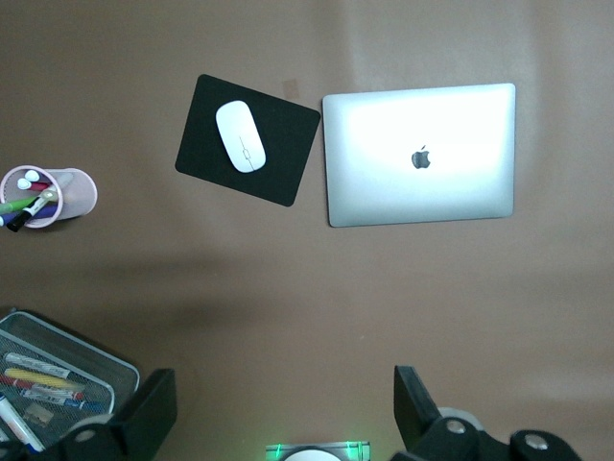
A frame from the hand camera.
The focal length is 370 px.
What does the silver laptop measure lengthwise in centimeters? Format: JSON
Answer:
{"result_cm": 30.1}
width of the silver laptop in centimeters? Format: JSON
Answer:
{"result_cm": 20.8}
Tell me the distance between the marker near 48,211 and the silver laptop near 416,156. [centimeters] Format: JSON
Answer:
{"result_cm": 57.5}
